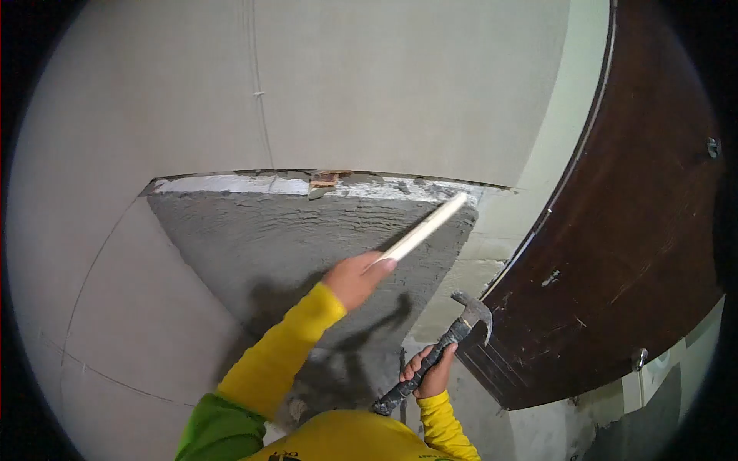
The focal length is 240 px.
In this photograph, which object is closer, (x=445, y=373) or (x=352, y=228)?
(x=445, y=373)

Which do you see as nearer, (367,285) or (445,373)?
(367,285)

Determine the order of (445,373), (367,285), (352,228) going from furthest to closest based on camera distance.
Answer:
(352,228) > (445,373) > (367,285)

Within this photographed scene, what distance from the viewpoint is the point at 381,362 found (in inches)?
53.15

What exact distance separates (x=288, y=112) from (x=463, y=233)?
453 millimetres

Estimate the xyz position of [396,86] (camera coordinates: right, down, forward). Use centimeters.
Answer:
(4.3, -24.7, 34.6)

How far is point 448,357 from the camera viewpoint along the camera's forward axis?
1.236 feet

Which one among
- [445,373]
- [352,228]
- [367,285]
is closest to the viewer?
[367,285]

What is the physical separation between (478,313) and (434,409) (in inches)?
8.06

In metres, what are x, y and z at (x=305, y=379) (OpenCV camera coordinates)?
(-0.417, 0.942, 1.278)

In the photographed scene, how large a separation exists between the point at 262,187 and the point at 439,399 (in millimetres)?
568

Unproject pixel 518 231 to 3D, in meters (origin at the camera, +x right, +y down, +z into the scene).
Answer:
(0.438, -0.004, 0.611)

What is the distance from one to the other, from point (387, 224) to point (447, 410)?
15.98 inches

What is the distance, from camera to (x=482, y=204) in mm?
543

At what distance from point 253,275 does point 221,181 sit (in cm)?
35.2

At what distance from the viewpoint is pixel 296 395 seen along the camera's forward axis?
1.160 metres

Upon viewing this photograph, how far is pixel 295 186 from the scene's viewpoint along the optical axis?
480 mm

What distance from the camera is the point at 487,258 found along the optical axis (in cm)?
71.2

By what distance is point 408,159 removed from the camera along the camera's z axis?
1.468 ft

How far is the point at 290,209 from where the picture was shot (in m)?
0.488

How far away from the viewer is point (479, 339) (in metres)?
1.084

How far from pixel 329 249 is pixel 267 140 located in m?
0.295
